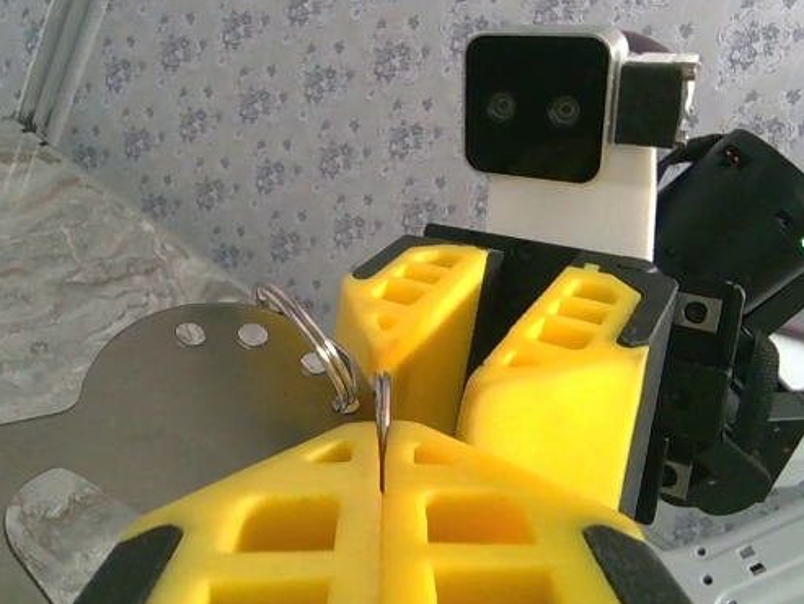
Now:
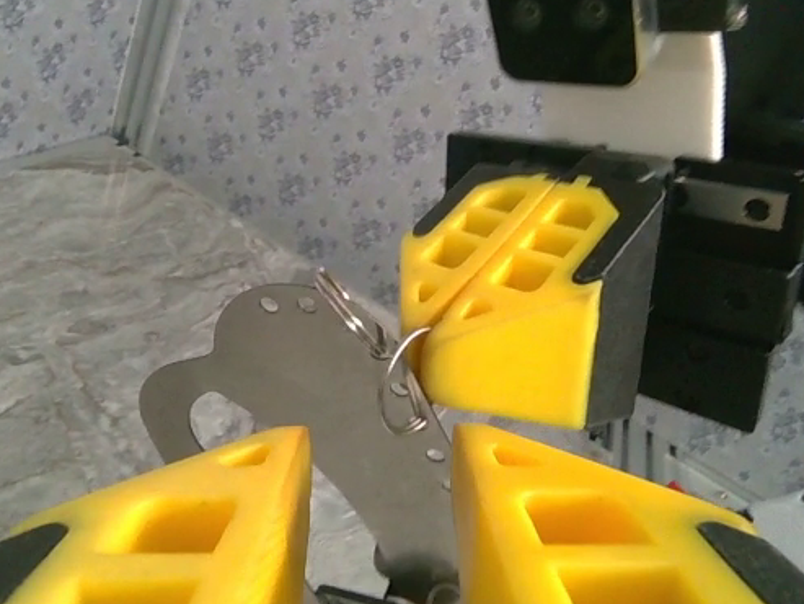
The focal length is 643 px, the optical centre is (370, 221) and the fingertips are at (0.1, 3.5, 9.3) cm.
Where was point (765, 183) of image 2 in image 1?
[700, 290]
